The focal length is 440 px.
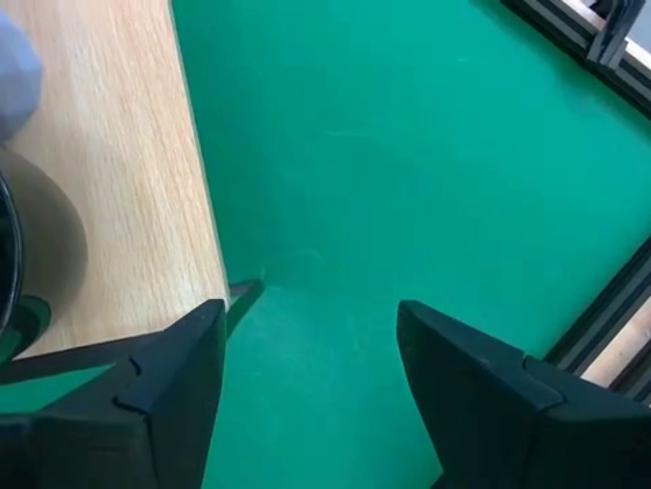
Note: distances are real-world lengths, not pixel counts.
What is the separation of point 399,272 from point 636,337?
0.203m

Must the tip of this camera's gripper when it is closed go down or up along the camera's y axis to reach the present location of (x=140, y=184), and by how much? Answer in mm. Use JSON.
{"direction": "up", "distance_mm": 52}

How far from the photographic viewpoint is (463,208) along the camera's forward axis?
38.8 cm

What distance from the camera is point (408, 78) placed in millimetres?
388

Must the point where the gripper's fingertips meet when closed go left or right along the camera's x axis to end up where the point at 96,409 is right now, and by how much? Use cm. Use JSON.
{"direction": "left", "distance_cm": 2.9}

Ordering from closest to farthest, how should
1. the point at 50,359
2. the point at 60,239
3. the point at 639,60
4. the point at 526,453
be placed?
the point at 526,453 < the point at 60,239 < the point at 50,359 < the point at 639,60

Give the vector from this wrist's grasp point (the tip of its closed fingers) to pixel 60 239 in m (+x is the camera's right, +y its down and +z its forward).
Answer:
(-0.121, -0.021, 0.080)

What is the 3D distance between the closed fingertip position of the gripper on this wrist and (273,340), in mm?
279

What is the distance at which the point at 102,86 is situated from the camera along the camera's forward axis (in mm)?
234

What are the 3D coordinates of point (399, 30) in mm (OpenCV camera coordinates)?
(63, -185, 388)

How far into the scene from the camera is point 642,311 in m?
0.390

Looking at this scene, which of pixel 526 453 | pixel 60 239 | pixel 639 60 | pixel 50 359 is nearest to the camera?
pixel 526 453

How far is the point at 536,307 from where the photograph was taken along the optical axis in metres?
0.390

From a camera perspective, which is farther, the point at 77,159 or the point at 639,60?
the point at 639,60

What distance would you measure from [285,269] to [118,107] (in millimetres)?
193

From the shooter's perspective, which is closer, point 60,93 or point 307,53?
point 60,93

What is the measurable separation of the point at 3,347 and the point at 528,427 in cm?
17.1

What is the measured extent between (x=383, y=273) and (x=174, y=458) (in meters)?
0.328

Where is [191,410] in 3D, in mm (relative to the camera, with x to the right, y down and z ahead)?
(-22, 28, 71)

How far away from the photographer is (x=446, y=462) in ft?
0.293

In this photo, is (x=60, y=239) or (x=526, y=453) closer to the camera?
(x=526, y=453)

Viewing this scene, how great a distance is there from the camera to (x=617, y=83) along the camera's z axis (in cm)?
38.7

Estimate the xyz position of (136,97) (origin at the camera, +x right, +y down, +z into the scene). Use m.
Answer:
(-0.105, -0.082, 0.234)

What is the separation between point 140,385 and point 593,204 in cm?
42.0

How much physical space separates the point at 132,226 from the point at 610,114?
1.297 feet

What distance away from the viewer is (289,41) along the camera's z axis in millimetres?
384

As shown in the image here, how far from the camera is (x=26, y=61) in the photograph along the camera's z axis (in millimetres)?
215
